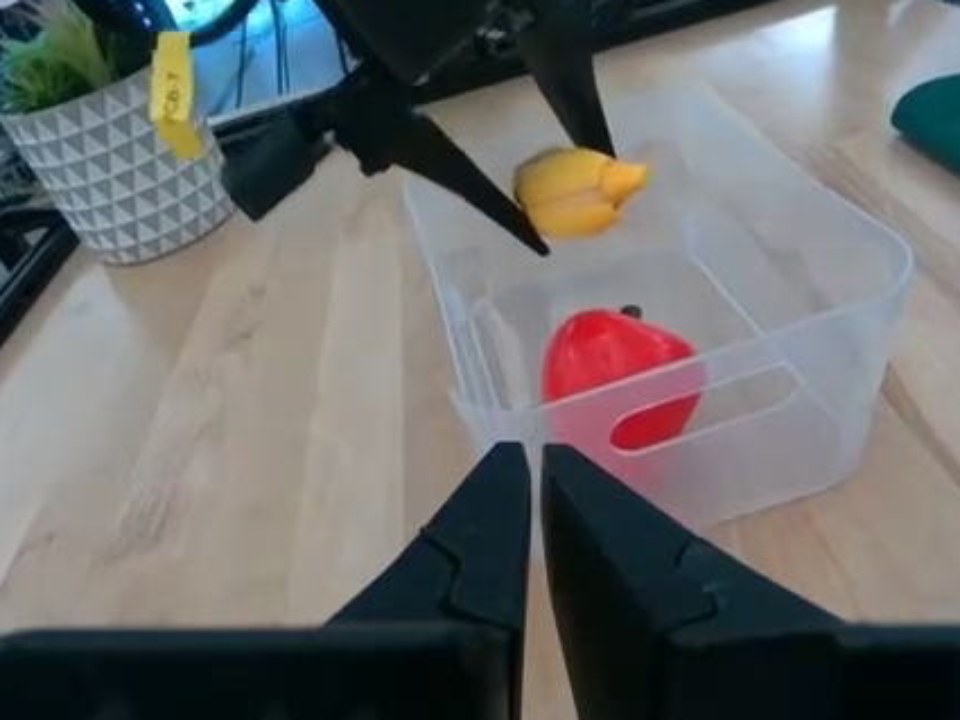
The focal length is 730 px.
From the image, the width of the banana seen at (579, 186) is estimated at 3 cm.
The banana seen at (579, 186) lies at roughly 25 cm from the camera.
